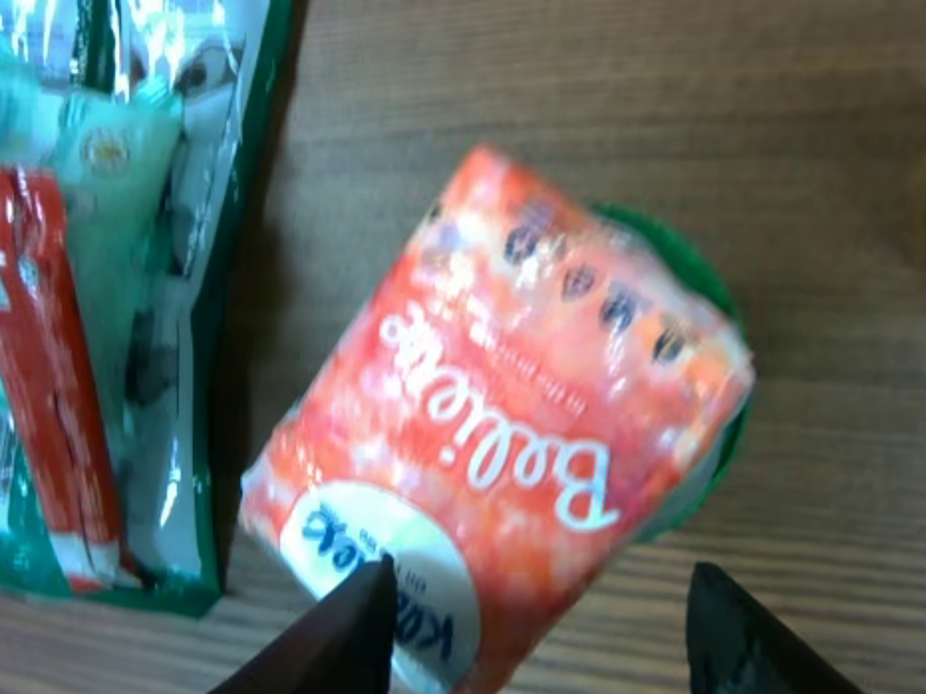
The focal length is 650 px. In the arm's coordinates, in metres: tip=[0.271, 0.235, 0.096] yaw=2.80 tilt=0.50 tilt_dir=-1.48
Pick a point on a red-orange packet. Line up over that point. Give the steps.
Red-orange packet: at (32, 327)
Going straight down, the gripper lands at: (538, 593)
Gap right in the image ≈ -0.161 m
Gap up in the image ≈ 0.045 m
Image right, in the arm's axes = (cos(yaw), sin(yaw)) = (cos(2.80), sin(2.80)) = (-0.942, 0.335)
Image up, in the arm's axes = (-sin(yaw), cos(yaw)) = (-0.335, -0.942)
Move = gap right × image right + gap up × image up = -0.161 × (-0.942, 0.335) + 0.045 × (-0.335, -0.942) = (0.137, -0.096) m
New position = tip + move = (0.271, 0.235) + (0.137, -0.096) = (0.408, 0.139) m
Length of the move = √(0.137² + (-0.096)²) = 0.167 m
Already lined up (within 0.02 m)? 0.167 ≥ 0.02, so no
